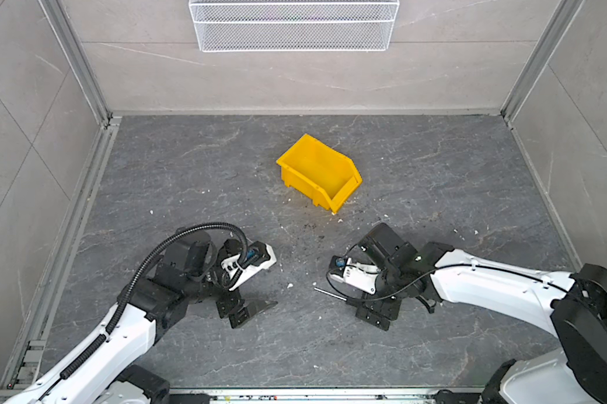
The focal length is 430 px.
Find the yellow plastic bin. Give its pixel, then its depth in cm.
(311, 167), 109.3 cm
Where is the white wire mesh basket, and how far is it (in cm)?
(217, 2), 94.2 cm
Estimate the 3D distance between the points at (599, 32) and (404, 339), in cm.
78.7
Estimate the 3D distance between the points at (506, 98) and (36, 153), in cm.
124.8
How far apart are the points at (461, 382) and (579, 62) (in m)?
0.755
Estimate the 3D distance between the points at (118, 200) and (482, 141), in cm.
97.7
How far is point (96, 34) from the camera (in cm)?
107.2
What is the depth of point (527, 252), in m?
0.959
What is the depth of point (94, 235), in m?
0.989
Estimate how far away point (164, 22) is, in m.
1.040
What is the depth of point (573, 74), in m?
1.026
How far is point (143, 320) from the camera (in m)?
0.555
